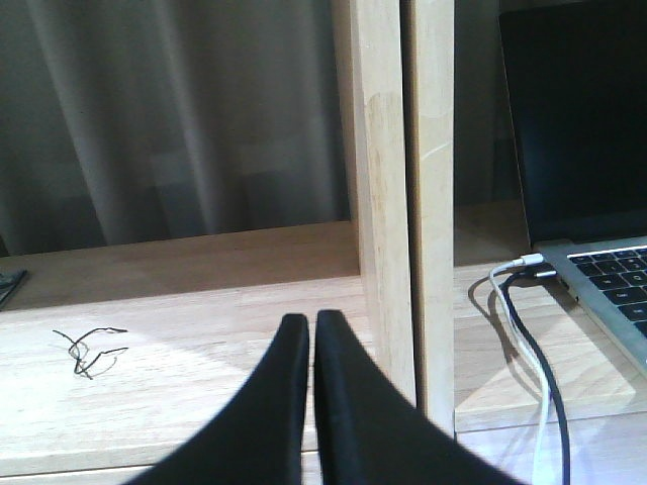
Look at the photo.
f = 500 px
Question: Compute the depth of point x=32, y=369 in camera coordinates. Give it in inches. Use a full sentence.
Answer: From the lens, point x=32, y=369 is about 15.7 in away.

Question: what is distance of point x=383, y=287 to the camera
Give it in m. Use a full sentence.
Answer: From where the picture was taken, point x=383, y=287 is about 0.269 m away.

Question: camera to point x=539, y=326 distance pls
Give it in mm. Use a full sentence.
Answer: Point x=539, y=326 sits 379 mm from the camera.

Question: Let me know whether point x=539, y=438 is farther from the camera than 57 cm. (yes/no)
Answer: no

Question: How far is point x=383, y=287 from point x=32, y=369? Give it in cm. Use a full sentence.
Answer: Point x=32, y=369 lies at a distance from point x=383, y=287 of about 30.0 cm.

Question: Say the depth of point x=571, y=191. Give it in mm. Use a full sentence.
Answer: Relative to the camera, point x=571, y=191 sits at a depth of 465 mm.

